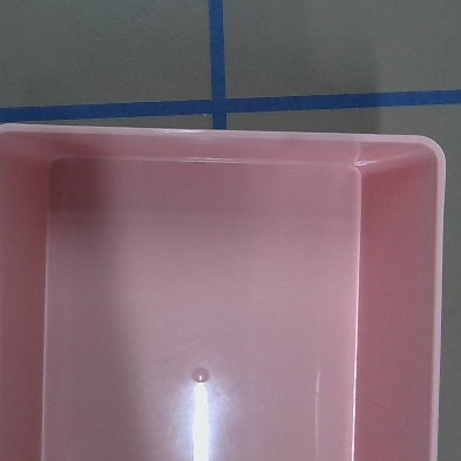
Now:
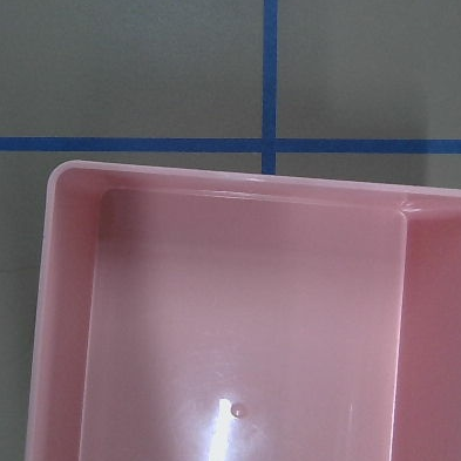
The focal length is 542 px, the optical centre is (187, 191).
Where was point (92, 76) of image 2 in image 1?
[34, 43]
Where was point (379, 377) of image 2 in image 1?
[340, 334]
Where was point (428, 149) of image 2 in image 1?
[380, 103]
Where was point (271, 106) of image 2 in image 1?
[220, 66]
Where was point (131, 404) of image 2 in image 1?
[93, 375]
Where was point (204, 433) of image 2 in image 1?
[168, 400]
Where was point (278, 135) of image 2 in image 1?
[228, 95]
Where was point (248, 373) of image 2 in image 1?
[208, 338]
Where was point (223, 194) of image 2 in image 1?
[175, 158]
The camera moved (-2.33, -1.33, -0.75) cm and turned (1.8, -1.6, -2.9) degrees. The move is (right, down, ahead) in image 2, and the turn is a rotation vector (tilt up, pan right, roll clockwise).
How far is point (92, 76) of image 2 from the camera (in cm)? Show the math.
Same point in image 1: (34, 43)
Lens distortion: small
Without the rotation = (34, 43) rotated by (-1.8, 1.6, 2.9) degrees = (59, 55)
Shift in x = 59 - 92 = -33 px
Pixels from centre = 59 - 187 = -128 px
Depth = (focal length · move right - pixels from centre · move ahead) / shift = (542 · (-2.33) - (-128) · (-0.75)) / (-33) = (-1262.86 - 96) / (-33) = -1358.86 / (-33) = 41.2 cm
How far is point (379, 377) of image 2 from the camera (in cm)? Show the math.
Same point in image 1: (340, 334)
Lens distortion: small
Without the rotation = (340, 334) rotated by (-1.8, 1.6, 2.9) degrees = (350, 362)
Shift in x = 350 - 379 = -29 px
Pixels from centre = 350 - 187 = 163 px
Depth = (focal length · move right - pixels from centre · move ahead) / shift = (542 · (-2.33) - 163 · (-0.75)) / (-29) = (-1262.86 - (-122.25)) / (-29) = -1140.61 / (-29) = 39.3 cm
